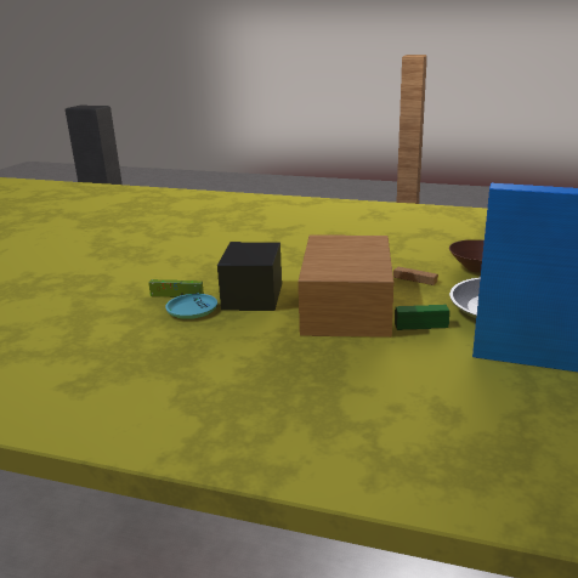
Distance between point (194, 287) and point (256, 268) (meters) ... 0.107m
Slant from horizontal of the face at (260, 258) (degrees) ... 0 degrees
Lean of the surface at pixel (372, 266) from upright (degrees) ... 90 degrees
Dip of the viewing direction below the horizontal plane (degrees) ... 24 degrees
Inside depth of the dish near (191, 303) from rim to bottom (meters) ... 0.008m
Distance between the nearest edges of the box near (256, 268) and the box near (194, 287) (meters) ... 0.033m
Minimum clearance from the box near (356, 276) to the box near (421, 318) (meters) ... 0.005m
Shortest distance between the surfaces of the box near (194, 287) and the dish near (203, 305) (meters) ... 0.006m
